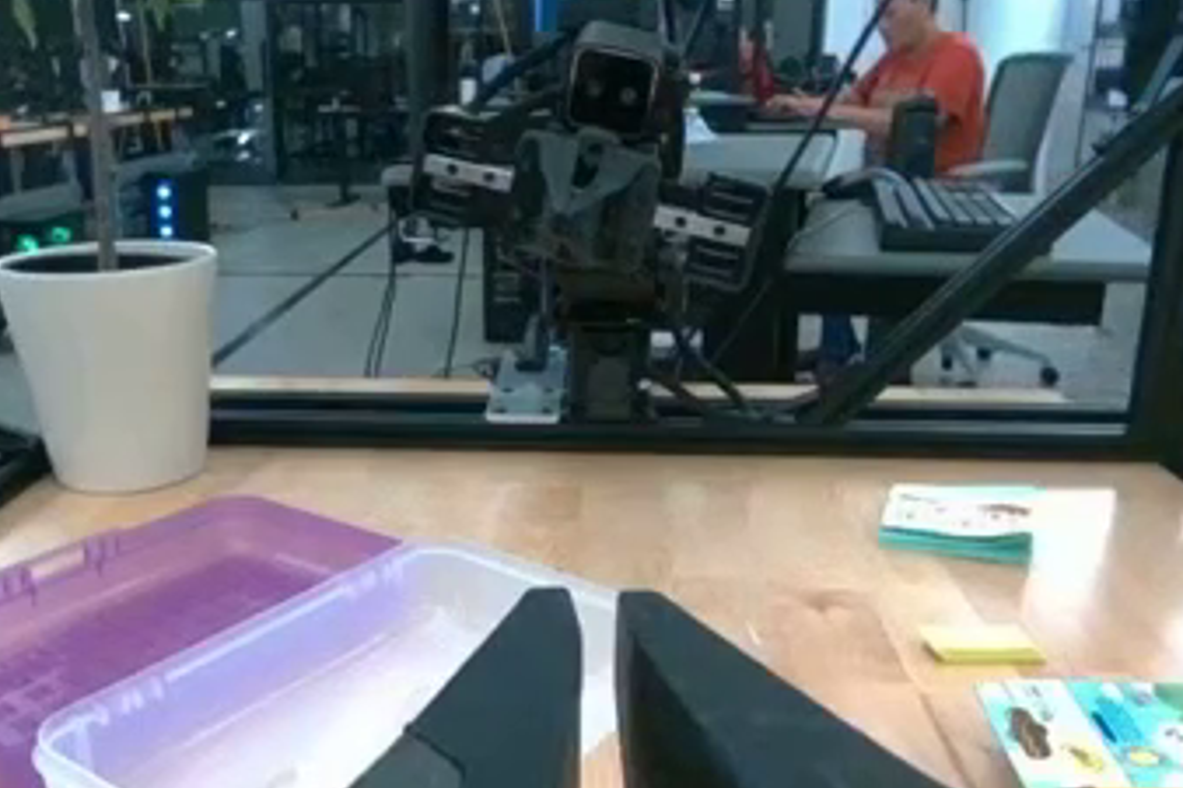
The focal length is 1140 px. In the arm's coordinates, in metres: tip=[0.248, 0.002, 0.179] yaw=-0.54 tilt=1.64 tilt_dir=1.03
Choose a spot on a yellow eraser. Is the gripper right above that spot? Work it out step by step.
Yellow eraser: pixel (964, 646)
Going straight down, the gripper lands: below the picture
Gap right in the picture ≈ 0.192 m
Gap up in the picture ≈ 0.358 m
Picture right, in the arm's axes = (cos(yaw), sin(yaw)) = (cos(-0.54), sin(-0.54)) = (0.858, -0.514)
Picture up, in the arm's axes = (-sin(yaw), cos(yaw)) = (0.514, 0.858)
Move = gap right × picture right + gap up × picture up = 0.192 × (0.858, -0.514) + 0.358 × (0.514, 0.858) = (0.349, 0.208) m
Goal = tip + move = (0.248, 0.002) + (0.349, 0.208) = (0.597, 0.210) m
Distance to move = √(0.349² + 0.208²) = 0.406 m
Lined up (within 0.02 m)? 0.406 ≥ 0.02, so no
